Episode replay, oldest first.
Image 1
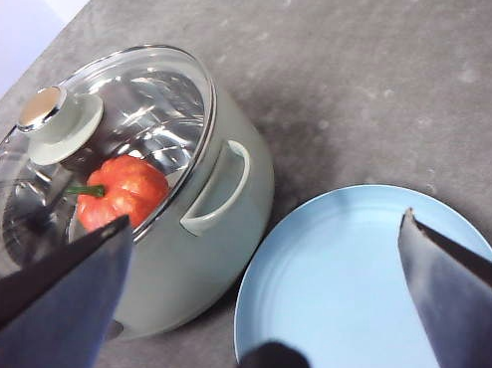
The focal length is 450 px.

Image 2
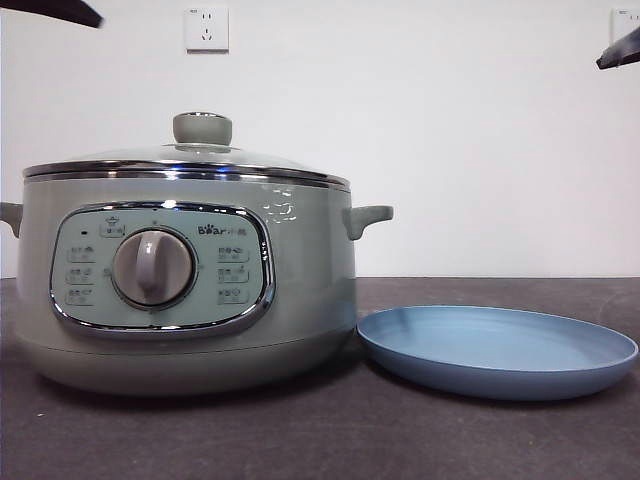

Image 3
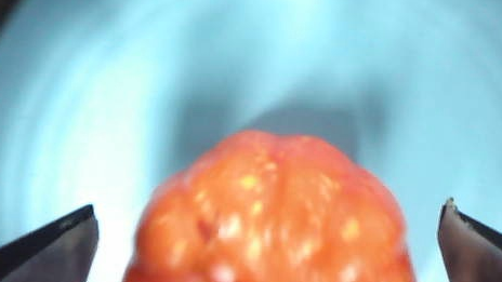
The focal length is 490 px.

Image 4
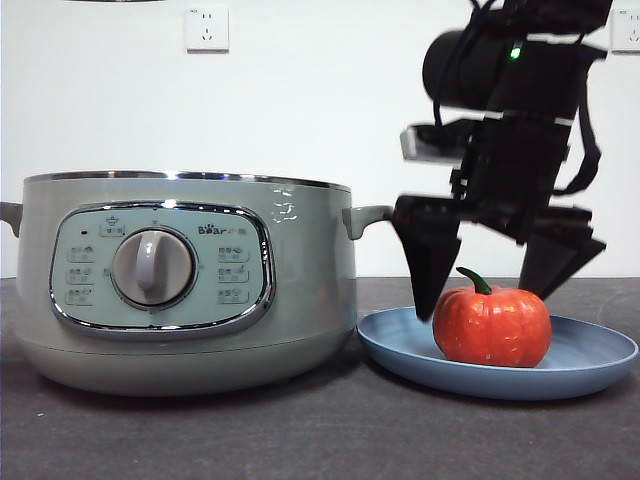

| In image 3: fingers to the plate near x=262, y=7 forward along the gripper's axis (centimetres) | 4.8 |
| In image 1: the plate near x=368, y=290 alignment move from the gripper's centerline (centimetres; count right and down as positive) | +7.9, +16.3 |
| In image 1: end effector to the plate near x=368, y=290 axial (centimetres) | 16.8 |
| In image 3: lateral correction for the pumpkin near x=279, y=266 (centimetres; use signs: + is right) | +0.2 |
